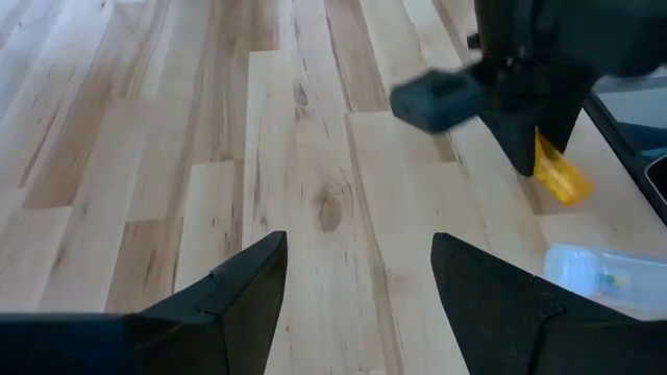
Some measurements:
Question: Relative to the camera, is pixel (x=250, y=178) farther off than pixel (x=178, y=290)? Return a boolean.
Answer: True

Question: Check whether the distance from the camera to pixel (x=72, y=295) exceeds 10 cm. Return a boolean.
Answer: True

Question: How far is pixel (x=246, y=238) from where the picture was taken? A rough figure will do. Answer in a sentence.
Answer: Pixel (x=246, y=238) sits 24 cm from the camera.

